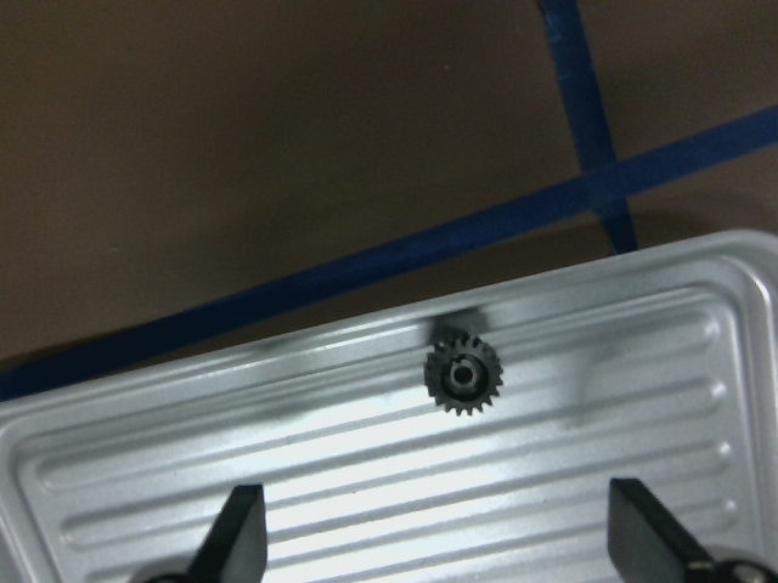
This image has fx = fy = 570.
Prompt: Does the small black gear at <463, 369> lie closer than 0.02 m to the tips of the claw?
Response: No.

